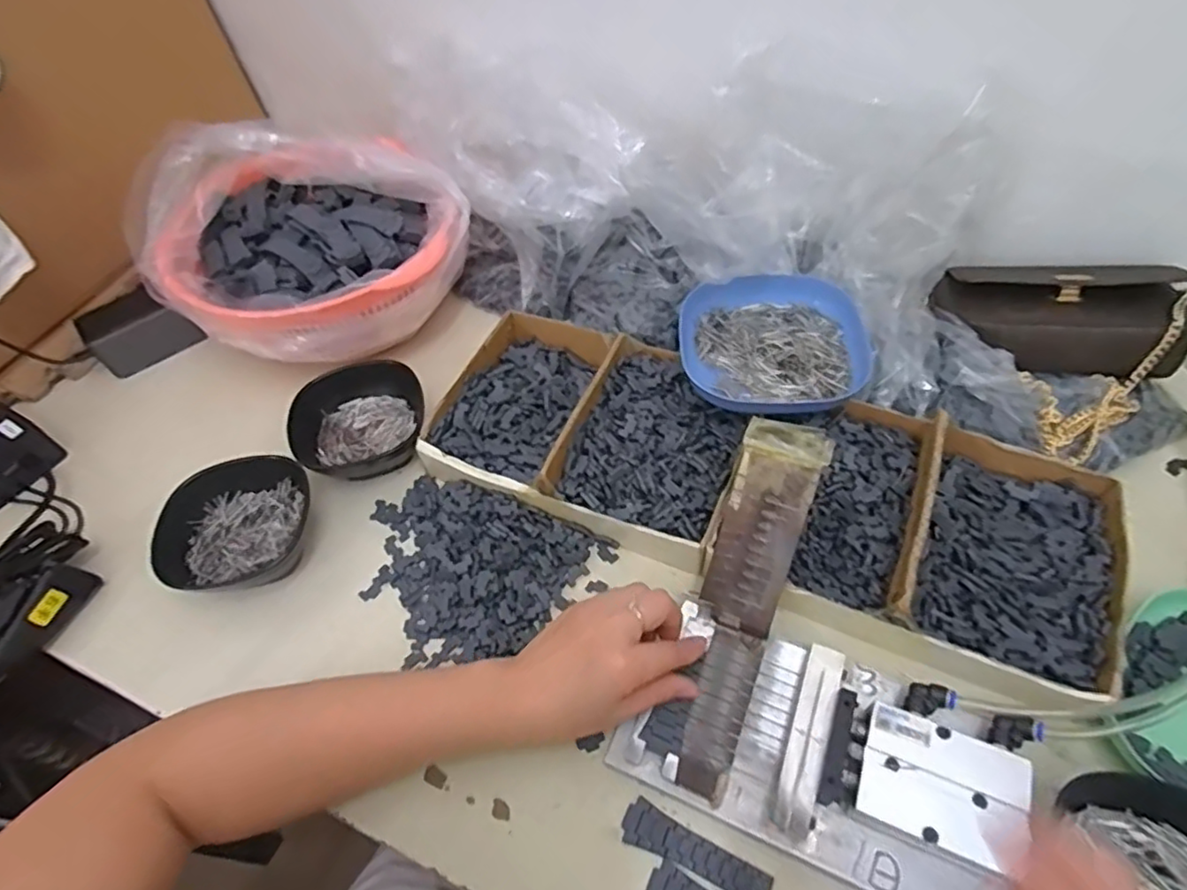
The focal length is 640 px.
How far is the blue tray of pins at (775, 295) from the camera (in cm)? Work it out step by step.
Edge pixels: (679, 344), (872, 345)
True span ≈ 15.5 cm
Span in pixels = √((872 − 679)² + (345 − 344)²) = 193 px
Depth = focal length × true span ÷ span in pixels = 640 × 15.5 ÷ 193 = 51.4 cm
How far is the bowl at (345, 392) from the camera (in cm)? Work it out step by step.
Edge pixels: (287, 418), (424, 418)
True span ≈ 11.7 cm
Span in pixels = 424 − 287 = 137 px
Depth = focal length × true span ÷ span in pixels = 640 × 11.7 ÷ 137 = 54.7 cm
